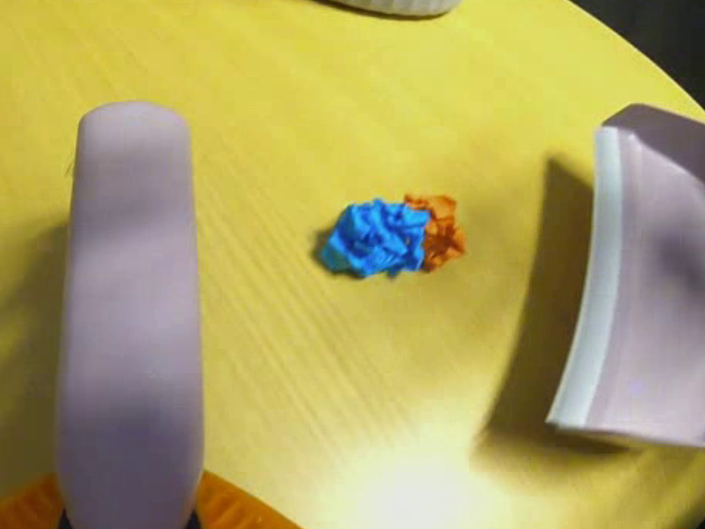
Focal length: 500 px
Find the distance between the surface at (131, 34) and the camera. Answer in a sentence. Seen from the camera, the surface at (131, 34) lies at a depth of 10.0 inches.
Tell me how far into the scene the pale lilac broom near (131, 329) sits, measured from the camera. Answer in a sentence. Along the camera's viewing axis, the pale lilac broom near (131, 329) is 4.1 inches out.
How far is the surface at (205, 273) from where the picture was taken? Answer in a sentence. The depth of the surface at (205, 273) is 7.6 inches.
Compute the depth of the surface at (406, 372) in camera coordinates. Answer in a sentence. The camera is separated from the surface at (406, 372) by 7.8 inches.
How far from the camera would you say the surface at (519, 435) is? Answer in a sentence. The z-distance from the camera to the surface at (519, 435) is 8.1 inches.
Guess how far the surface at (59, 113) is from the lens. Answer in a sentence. Looking through the camera, the surface at (59, 113) is about 8.2 inches away.
